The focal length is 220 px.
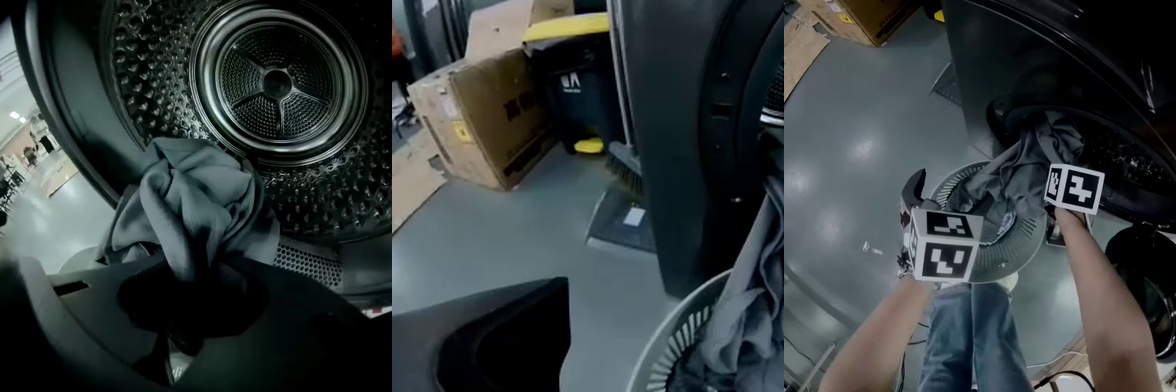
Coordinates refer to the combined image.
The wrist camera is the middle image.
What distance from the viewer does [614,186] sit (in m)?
0.717

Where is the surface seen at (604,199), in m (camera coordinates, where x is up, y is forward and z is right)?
(-0.012, 0.707, 0.050)

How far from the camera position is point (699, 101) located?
15.0cm

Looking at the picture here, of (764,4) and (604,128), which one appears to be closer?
(764,4)

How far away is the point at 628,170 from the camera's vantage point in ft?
2.078

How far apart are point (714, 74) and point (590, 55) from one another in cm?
62.7

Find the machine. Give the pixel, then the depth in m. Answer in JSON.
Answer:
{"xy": [679, 22], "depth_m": 0.118}

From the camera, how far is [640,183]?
62.5cm

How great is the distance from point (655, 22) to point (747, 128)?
0.121 meters

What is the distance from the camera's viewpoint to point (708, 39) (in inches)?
4.50

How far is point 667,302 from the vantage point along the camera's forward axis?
49.2 centimetres

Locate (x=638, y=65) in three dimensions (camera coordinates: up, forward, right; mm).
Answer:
(106, 160, 32)

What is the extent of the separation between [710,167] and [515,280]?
65.9 cm

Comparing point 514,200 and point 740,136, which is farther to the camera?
point 514,200

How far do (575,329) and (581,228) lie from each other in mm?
304

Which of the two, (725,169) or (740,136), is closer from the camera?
(740,136)

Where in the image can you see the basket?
(649, 381)

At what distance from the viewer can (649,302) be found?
0.510 meters

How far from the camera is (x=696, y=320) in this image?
28.1 cm
